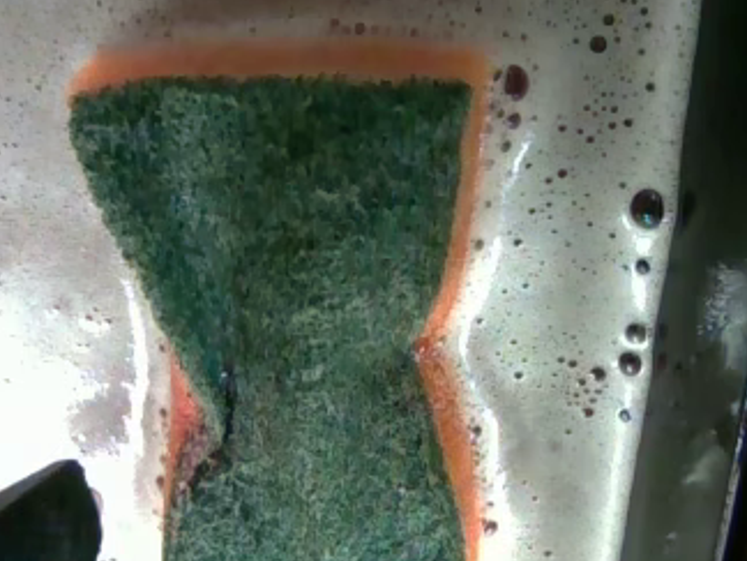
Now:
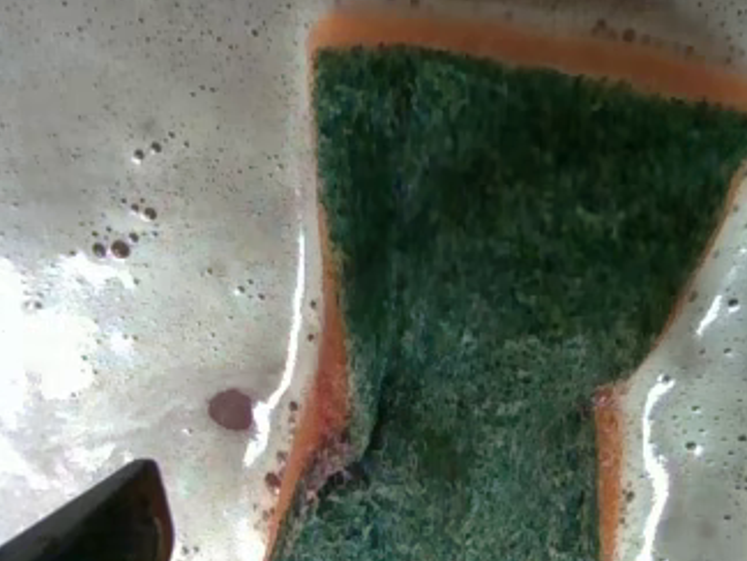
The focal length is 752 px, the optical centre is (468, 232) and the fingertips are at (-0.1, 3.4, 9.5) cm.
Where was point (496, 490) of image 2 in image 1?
[325, 447]
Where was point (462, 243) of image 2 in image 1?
[240, 239]
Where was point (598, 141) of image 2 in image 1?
[318, 131]
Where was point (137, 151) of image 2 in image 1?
out of view
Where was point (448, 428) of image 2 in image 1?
[275, 401]
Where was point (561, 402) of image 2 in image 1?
[371, 360]
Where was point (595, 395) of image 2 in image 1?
[413, 348]
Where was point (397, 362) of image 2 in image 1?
[230, 353]
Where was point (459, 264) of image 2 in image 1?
[243, 257]
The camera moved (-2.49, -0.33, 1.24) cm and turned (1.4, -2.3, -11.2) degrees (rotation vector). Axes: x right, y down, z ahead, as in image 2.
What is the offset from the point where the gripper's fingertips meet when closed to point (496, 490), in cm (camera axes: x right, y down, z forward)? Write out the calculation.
Same point in image 1: (325, 447)
Lens distortion: small
Corrected for the turn = (325, 447) rotated by (-1.4, 2.3, 11.2) degrees = (314, 436)
Shift in x = 314 - 496 = -182 px
Pixels from centre = 314 - 468 = -154 px
Depth = (focal length · move right - pixels from centre · move ahead) / shift = (752 · (-2.49) - (-154) · 1.24) / (-182) = (-1872.48 - (-190.96)) / (-182) = -1681.52 / (-182) = 9.2 cm
Right of the camera = (x - centre x) · depth / focal length = (496 - 468) · 9.2 / 752 = 0.3 cm
Down from the camera = (y - centre y) · depth / focal length = (490 - 232) · 9.2 / 752 = 3.2 cm
Offset = (right, down, depth) - fingertips = (0.3, 3.2, 9.2) - (-0.1, 3.4, 9.5) = (0.4, -0.2, -0.3) cm
Between the fingers? yes
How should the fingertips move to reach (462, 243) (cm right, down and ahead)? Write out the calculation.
Same point in image 1: (240, 239)
Lens distortion: small
Corrected for the turn = (240, 239) rotated by (-1.4, 2.3, 11.2) degrees = (274, 216)
Shift in x = 274 - 462 = -188 px
Pixels from centre = 274 - 468 = -194 px
Depth = (focal length · move right - pixels from centre · move ahead) / shift = (752 · (-2.49) - (-194) · 1.24) / (-188) = (-1872.48 - (-240.56)) / (-188) = -1631.92 / (-188) = 8.7 cm
Right of the camera = (x - centre x) · depth / focal length = (462 - 468) · 8.7 / 752 = -0.1 cm
Down from the camera = (y - centre y) · depth / focal length = (243 - 232) · 8.7 / 752 = 0.1 cm
Offset = (right, down, depth) - fingertips = (-0.1, 0.1, 8.7) - (-0.1, 3.4, 9.5) = (0.0, -3.3, -0.8) cm
Between the fingers? no
